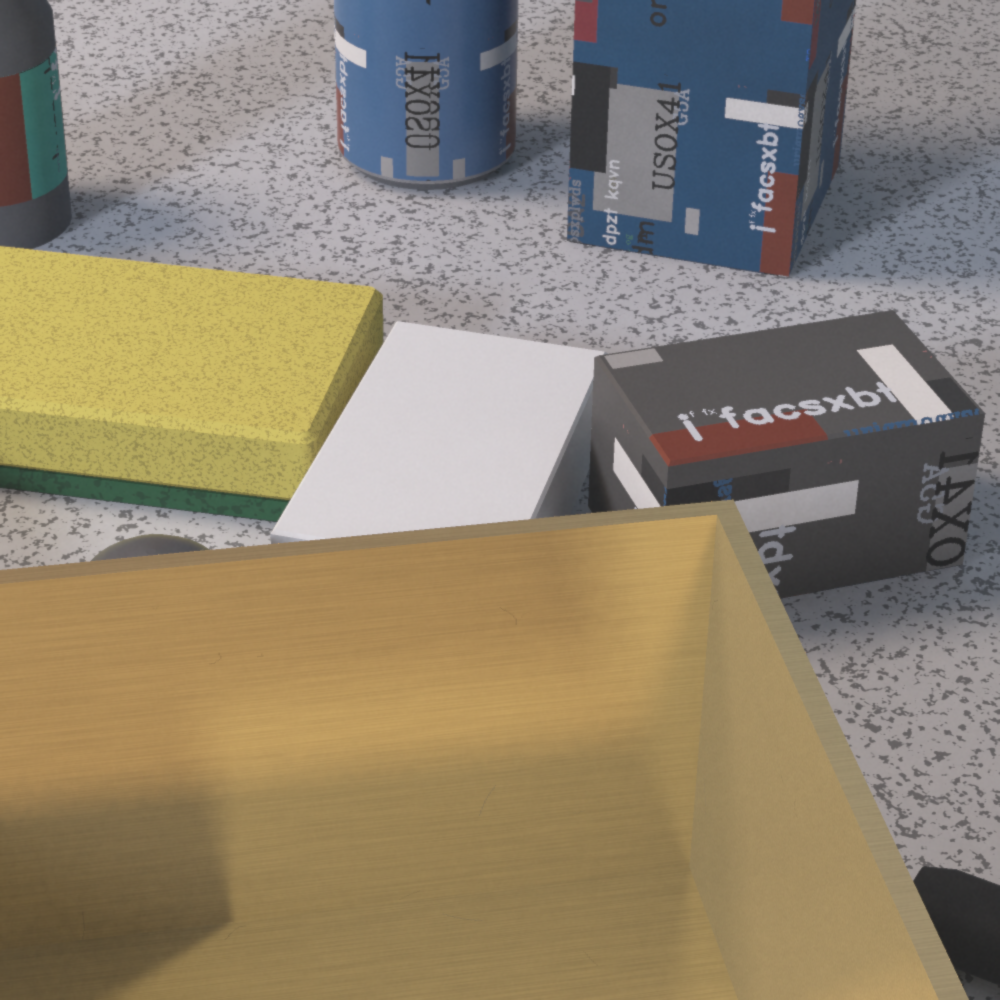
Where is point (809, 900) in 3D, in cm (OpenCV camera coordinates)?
(5.0, 6.4, 39.8)

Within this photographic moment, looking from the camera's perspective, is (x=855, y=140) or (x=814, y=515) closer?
(x=814, y=515)

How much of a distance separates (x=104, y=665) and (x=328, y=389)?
16.6cm

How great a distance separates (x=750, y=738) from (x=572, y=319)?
0.25 metres

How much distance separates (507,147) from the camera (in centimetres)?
72.5

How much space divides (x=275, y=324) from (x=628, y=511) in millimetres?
194

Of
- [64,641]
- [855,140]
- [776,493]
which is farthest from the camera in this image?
[855,140]

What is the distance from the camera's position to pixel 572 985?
0.45 meters

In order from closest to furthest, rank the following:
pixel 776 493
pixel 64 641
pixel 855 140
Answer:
pixel 64 641 < pixel 776 493 < pixel 855 140

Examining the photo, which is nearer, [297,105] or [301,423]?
[301,423]

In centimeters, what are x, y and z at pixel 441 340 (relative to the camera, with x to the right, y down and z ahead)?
(-1.4, -3.9, 60.3)

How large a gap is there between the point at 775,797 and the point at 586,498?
186 millimetres

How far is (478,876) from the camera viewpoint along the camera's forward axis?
472mm

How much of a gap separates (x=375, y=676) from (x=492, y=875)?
0.183ft

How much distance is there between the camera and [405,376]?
23.17 inches

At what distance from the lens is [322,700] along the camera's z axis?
0.44m

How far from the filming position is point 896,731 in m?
0.52

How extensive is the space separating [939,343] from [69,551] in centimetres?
23.7

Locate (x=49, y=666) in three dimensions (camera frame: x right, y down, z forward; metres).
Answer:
(-0.077, 0.029, 0.425)

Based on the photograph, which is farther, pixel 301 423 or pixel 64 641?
pixel 301 423

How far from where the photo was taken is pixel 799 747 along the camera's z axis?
1.297ft

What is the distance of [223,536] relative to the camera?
0.57 metres

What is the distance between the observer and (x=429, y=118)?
703 mm
